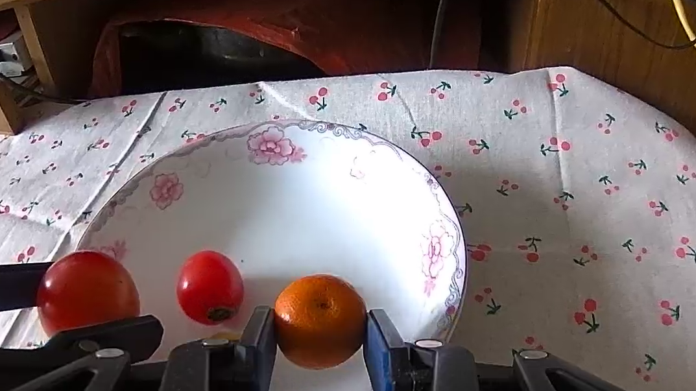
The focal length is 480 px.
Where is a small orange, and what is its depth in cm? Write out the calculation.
Location: (321, 321)
Endpoints: (317, 274), (325, 368)
Size in the image = sqrt((325 - 317)**2 + (368 - 274)**2) = 94 px
Physical size ~ 2.8 cm
Distance from the camera = focal length * physical size / size in the image = 480 * 2.8 / 94 = 14.3 cm
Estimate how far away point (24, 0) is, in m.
0.322
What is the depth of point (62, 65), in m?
0.394
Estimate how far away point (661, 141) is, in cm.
23.9
